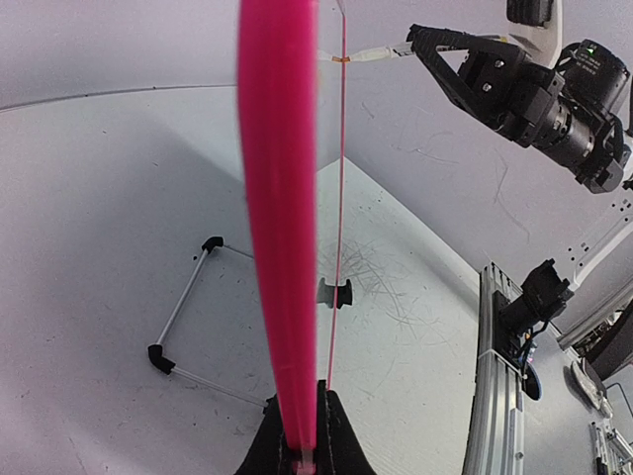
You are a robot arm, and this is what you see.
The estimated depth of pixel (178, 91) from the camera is 22.4 inches.
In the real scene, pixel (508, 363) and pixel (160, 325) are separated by 20.5 inches, point to point.
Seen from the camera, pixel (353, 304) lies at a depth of 15.9 inches.
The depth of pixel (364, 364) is 13.4 inches.
